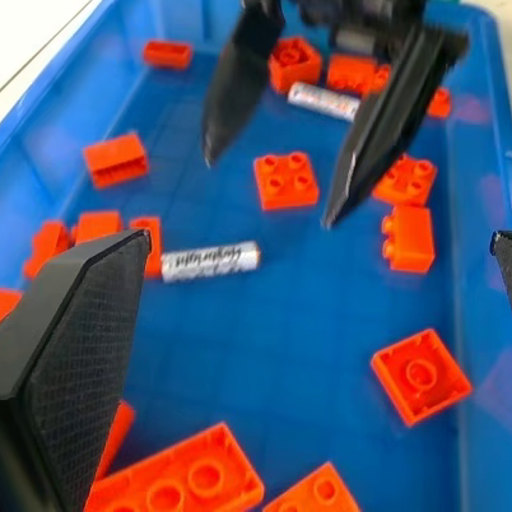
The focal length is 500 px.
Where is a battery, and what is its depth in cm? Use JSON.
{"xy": [232, 257], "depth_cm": 23.8}
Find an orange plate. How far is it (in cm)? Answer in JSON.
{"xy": [424, 381], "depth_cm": 20.6}
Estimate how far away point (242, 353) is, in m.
0.221
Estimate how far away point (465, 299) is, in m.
0.229
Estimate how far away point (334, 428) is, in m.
0.203
